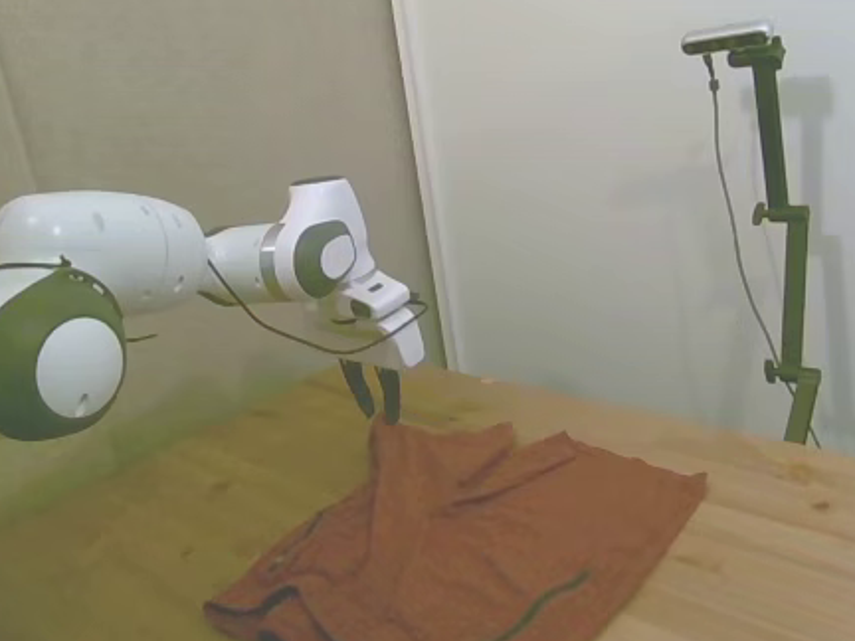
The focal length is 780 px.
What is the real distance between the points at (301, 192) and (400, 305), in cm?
18.5
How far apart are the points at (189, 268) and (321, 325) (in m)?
0.402
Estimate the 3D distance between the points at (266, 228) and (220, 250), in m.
0.058
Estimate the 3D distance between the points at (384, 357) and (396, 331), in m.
0.054
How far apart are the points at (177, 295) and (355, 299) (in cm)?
31.1
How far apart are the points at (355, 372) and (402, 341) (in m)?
0.138
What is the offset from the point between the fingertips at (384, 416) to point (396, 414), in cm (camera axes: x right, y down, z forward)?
1.9, -0.6, -1.8
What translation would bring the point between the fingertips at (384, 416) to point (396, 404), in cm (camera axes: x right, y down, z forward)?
1.9, -2.1, -2.4
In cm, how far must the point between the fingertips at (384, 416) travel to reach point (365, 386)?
5.1
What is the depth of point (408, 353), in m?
0.979
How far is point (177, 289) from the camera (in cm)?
67.6
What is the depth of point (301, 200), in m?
0.929
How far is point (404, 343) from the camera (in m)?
0.974
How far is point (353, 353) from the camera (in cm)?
104.5
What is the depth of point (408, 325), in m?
0.982
